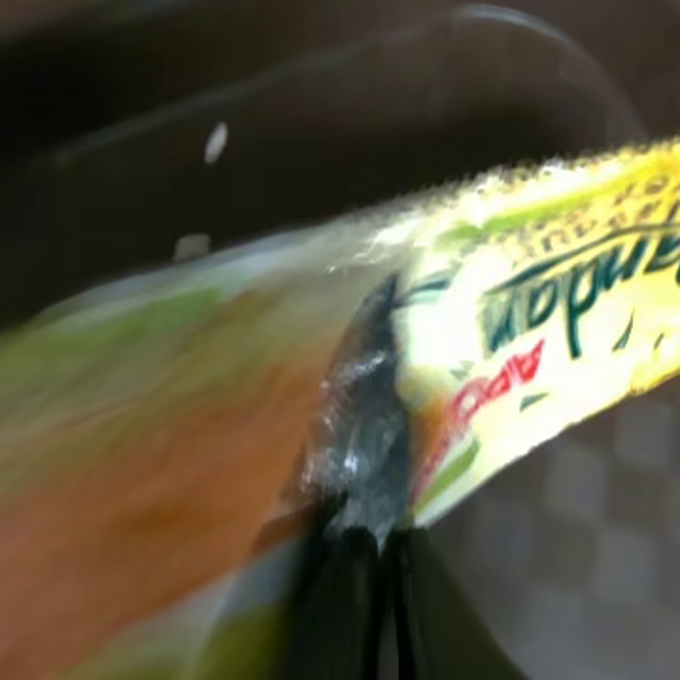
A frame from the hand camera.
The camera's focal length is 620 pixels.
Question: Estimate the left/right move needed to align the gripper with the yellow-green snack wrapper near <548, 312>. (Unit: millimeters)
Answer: For the yellow-green snack wrapper near <548, 312>: 30 mm to the right.

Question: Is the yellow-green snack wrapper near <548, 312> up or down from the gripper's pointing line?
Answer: In gripper coordinates, the vertical direction toward the yellow-green snack wrapper near <548, 312> is up.

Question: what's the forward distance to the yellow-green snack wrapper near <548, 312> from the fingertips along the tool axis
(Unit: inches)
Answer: I'd say 1.3 in.

